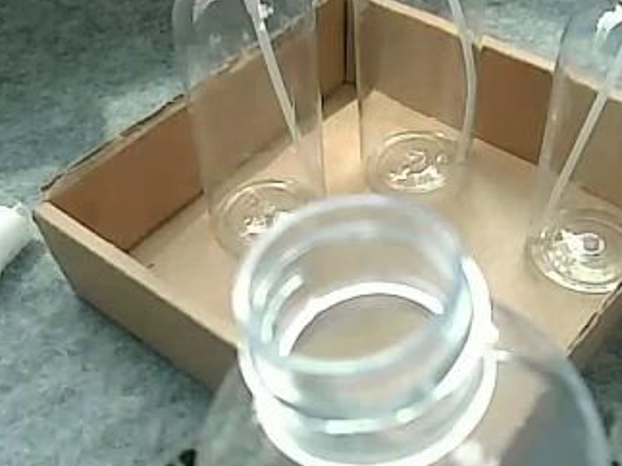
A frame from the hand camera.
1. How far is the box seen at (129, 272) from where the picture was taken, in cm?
24.4
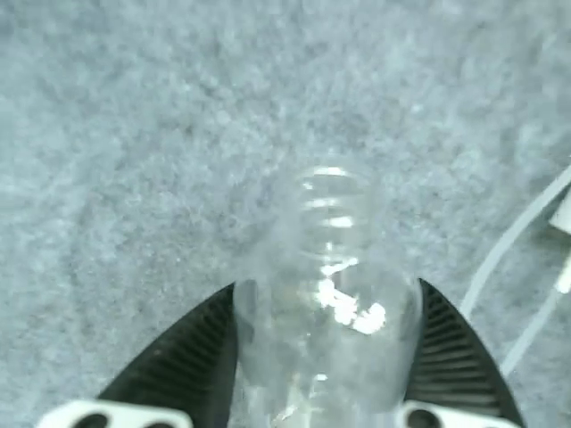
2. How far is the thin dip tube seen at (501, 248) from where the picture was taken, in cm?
13.1
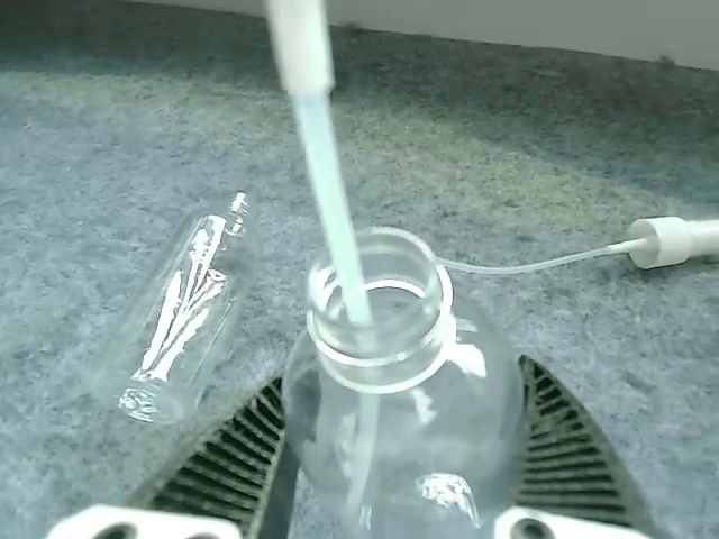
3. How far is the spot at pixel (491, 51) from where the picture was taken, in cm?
39.8
